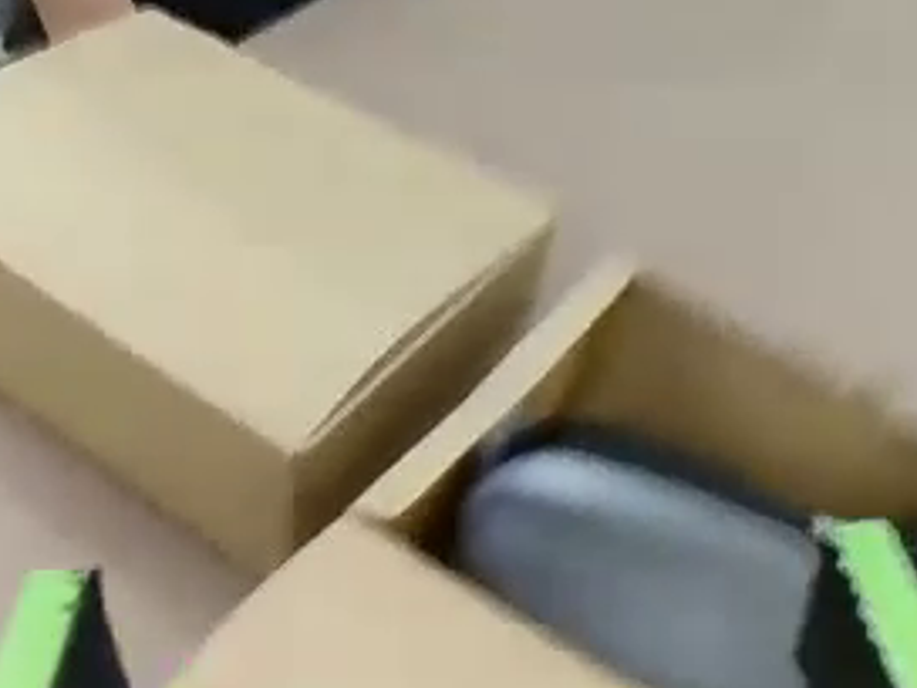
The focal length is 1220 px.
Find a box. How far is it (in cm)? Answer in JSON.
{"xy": [203, 264], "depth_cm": 45.4}
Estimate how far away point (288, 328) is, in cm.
43.5
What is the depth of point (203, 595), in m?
0.450
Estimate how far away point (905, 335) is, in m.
0.613
